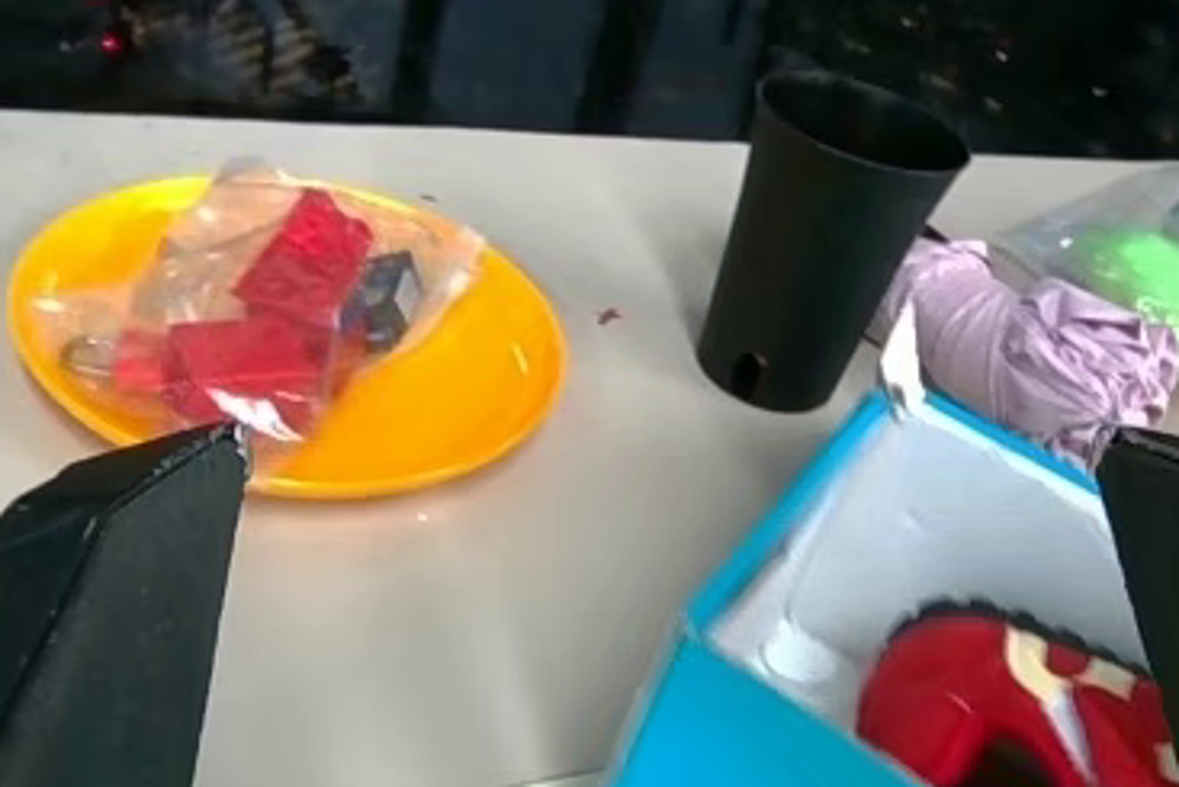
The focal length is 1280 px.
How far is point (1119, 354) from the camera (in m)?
0.445
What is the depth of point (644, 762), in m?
0.245
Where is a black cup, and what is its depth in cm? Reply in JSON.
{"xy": [852, 165], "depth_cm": 41.5}
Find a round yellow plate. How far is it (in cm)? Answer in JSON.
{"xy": [425, 419], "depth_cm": 40.5}
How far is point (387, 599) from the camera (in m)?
0.351
